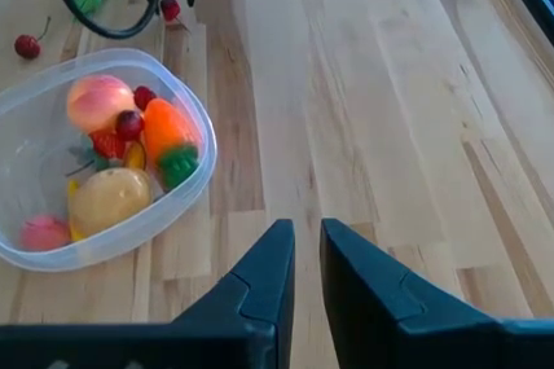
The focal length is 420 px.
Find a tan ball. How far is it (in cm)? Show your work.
Pixel: (110, 197)
Endpoints: (67, 214), (149, 182)
Size in pixels = sqrt((149 - 67)**2 + (214 - 182)**2) = 88 px
True size ~ 5.8 cm
Distance from the camera = focal length * true size / size in pixels = 420 * 5.8 / 88 = 27.7 cm
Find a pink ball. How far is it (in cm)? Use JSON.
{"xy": [99, 96], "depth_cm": 33.4}
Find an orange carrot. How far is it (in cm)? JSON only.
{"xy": [170, 128], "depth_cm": 33.0}
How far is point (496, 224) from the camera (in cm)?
32.6
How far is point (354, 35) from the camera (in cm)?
45.0
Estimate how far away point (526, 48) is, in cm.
44.1
